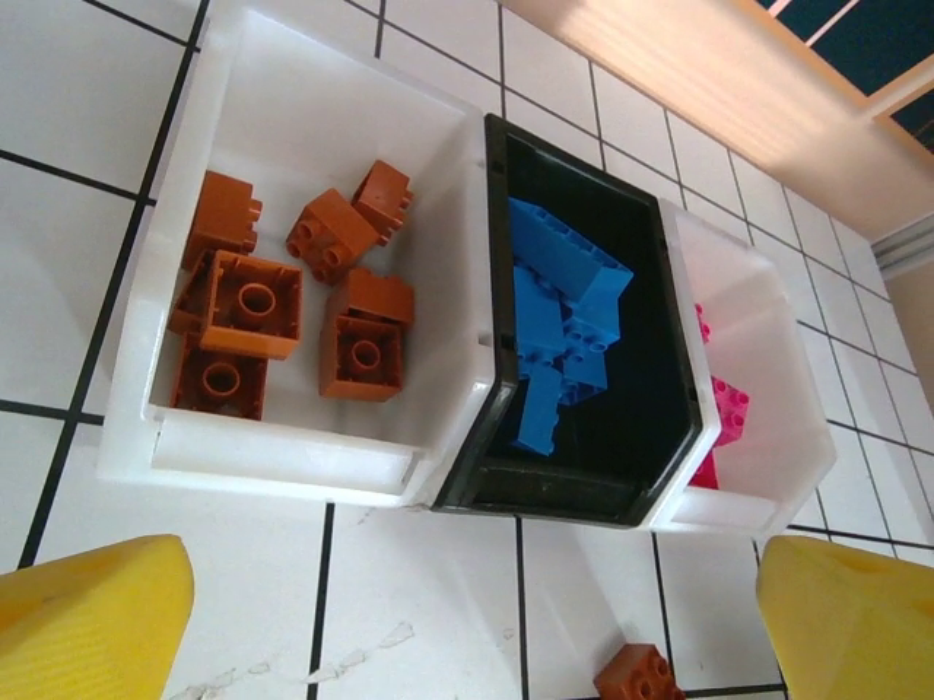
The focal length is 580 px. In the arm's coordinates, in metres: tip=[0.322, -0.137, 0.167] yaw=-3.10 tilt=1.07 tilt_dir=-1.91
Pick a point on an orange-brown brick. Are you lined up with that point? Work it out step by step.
Orange-brown brick: at (637, 674)
Where the gripper would land if lowered vertically: (231, 614)
Offset right in the image ≈ 0.187 m
Offset up in the image ≈ -0.020 m
Image right, in the arm's axes = (cos(yaw), sin(yaw)) = (cos(-3.10), sin(-3.10)) = (-0.999, -0.042)
Image up, in the arm's axes = (-sin(yaw), cos(yaw)) = (0.042, -0.999)
Move = offset right · image right + offset up · image up = 0.187 · (-0.999, -0.042) + (-0.020) · (0.042, -0.999) = (-0.188, 0.012) m
Target = tip + move = (0.322, -0.137) + (-0.188, 0.012) = (0.134, -0.125) m
Length of the move = √((-0.188)² + 0.012²) = 0.188 m
Lined up (within 0.02 m)? 0.188 ≥ 0.02, so no
